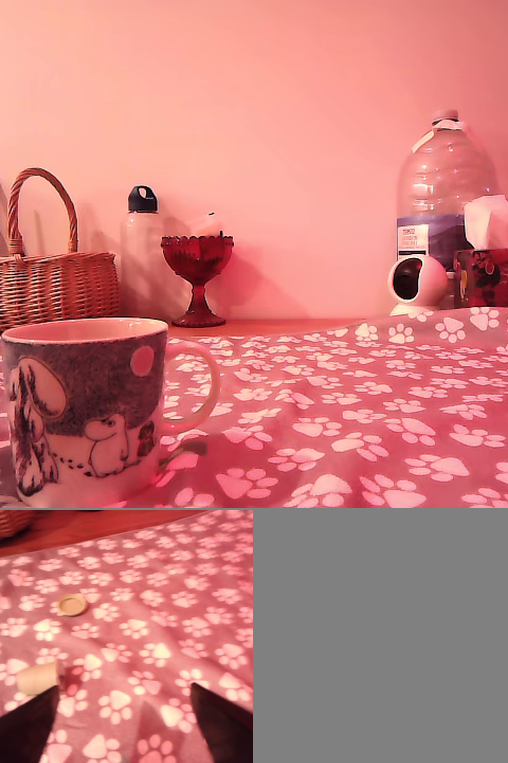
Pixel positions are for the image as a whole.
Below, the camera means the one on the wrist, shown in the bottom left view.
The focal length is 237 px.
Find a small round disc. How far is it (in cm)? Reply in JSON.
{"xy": [72, 604], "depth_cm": 31.3}
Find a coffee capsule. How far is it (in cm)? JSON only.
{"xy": [38, 677], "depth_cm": 21.5}
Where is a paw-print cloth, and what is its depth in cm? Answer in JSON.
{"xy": [165, 604], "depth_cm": 32.1}
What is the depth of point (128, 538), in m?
0.43
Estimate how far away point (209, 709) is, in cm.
10.4
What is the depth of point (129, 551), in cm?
40.2
